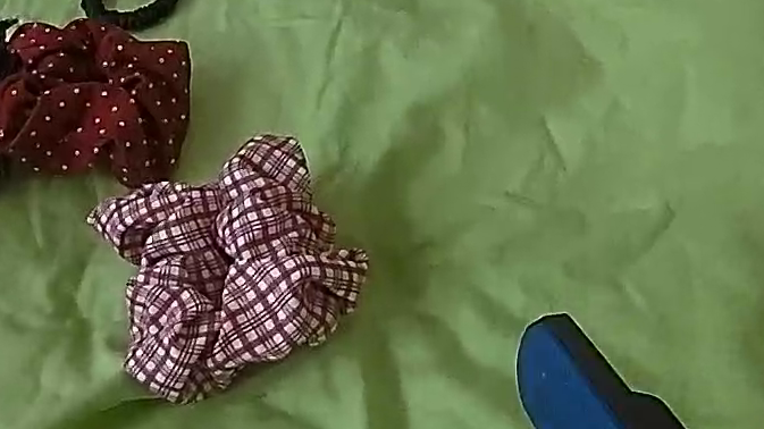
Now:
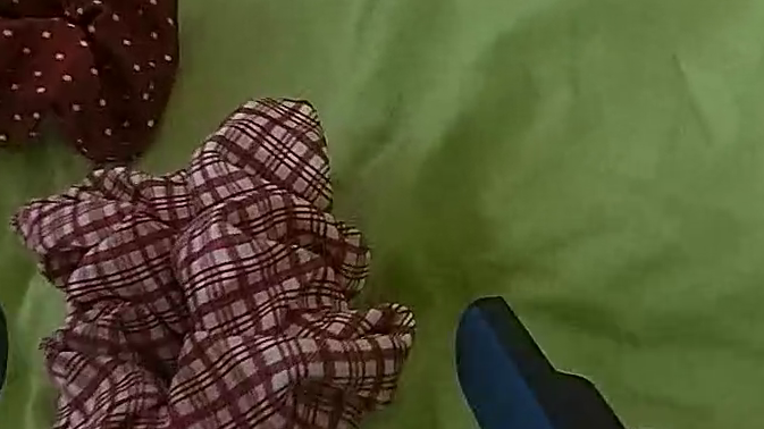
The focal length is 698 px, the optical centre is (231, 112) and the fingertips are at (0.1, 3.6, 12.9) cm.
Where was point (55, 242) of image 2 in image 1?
[133, 221]
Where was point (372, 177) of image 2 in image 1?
[332, 192]
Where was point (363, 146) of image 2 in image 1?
[325, 174]
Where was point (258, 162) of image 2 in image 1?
[265, 171]
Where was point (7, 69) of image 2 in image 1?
[74, 117]
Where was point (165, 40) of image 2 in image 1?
[181, 104]
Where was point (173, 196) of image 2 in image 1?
[207, 195]
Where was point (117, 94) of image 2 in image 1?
[151, 139]
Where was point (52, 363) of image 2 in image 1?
[136, 295]
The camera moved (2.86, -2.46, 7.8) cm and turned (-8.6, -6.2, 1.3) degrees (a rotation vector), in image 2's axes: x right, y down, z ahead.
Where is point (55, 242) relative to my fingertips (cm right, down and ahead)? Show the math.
Match in image 1: (133, 221)
Lens distortion: small
Without the rotation = (133, 221) rotated by (8.6, 6.2, -1.3) degrees = (211, 116)
Disparity in x = 211 − 55 = 156 px
Pixels from centre = 211 − 231 = -20 px
Depth = (focal length × move right − pixels from centre × move ahead) / disparity = (698 × 2.86 − (-20) × 7.8) / 156 = (1996.28 − (-156)) / 156 = 2152.28 / 156 = 13.8 cm
Right of the camera ≈ -3.6 cm
Down from the camera ≈ 2.7 cm
Offset = (right, down, depth) − fingertips = (-3.6, 2.7, 13.8) − (0.1, 3.6, 12.9) = (-3.7, -0.9, 0.9) cm
Between the fingers? maybe
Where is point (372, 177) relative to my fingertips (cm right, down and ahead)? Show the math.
Match in image 1: (332, 192)
Lens distortion: small
Without the rotation = (332, 192) rotated by (8.6, 6.2, -1.3) degrees = (411, 84)
Disparity in y = 84 − 177 = -93 px
Pixels from centre = 84 − 112 = -28 px
Depth = (focal length × move down − pixels from centre × move ahead) / disparity = (698 × (-2.46) − (-28) × 7.8) / (-93) = (-1717.08 − (-218.4)) / (-93) = -1498.68 / (-93) = 16.1 cm
Right of the camera = (x − centre x) × depth / focal length = (372 − 231) × 16.1 / 698 = 3.3 cm
Down from the camera = (y − centre y) × depth / focal length = (177 − 112) × 16.1 / 698 = 1.5 cm
Offset = (right, down, depth) − fingertips = (3.3, 1.5, 16.1) − (0.1, 3.6, 12.9) = (3.2, -2.1, 3.2) cm
Between the fingers? no
